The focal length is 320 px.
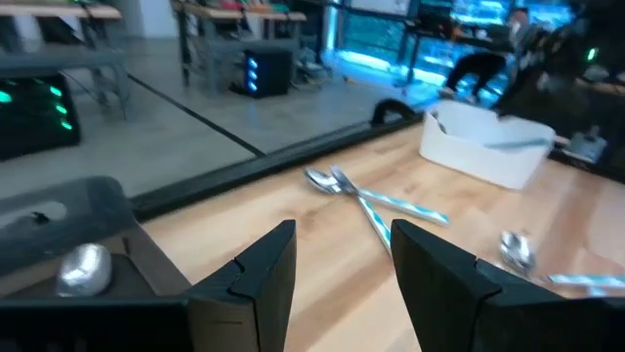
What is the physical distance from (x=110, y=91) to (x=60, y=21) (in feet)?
1.921

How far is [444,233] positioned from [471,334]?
1.179 ft

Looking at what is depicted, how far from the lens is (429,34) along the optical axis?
3.780 m

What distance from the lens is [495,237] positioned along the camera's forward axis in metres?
0.397

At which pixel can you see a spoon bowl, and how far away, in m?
(84,269), 0.265 m

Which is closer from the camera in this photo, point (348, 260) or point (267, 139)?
point (348, 260)

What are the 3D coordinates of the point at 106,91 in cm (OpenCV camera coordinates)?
(-182.6, -76.6, 274.2)

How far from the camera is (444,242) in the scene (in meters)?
0.085

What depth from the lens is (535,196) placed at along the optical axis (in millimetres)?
502

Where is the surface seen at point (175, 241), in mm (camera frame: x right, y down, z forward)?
(-149, 66, 336)

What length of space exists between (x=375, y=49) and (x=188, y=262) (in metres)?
5.063

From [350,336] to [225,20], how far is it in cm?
349.9

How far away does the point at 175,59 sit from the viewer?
4.271 meters

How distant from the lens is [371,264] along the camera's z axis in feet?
1.097

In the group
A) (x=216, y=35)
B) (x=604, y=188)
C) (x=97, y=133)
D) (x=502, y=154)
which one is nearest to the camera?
(x=502, y=154)

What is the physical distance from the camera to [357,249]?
35.2 centimetres

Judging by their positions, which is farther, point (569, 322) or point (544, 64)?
point (544, 64)

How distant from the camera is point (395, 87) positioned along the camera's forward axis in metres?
4.249
